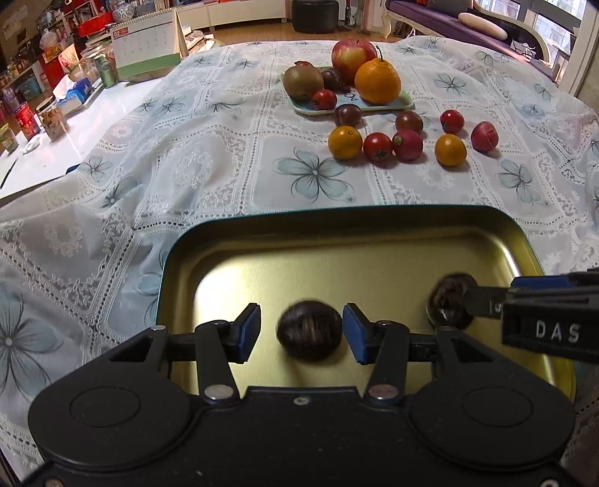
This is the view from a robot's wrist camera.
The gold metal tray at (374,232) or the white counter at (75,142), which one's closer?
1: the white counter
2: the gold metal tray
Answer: 2
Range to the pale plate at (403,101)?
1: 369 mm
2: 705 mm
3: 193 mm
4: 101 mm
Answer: 1
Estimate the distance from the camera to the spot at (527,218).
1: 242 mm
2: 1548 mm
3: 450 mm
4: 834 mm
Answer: 1
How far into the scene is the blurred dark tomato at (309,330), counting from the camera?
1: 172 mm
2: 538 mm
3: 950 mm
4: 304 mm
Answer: 1
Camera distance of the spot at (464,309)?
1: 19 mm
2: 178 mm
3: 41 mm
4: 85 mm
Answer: 2
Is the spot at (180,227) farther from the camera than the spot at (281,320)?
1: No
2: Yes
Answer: 2
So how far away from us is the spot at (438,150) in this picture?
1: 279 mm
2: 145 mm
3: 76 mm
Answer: 1
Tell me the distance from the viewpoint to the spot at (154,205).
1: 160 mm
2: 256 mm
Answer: 2
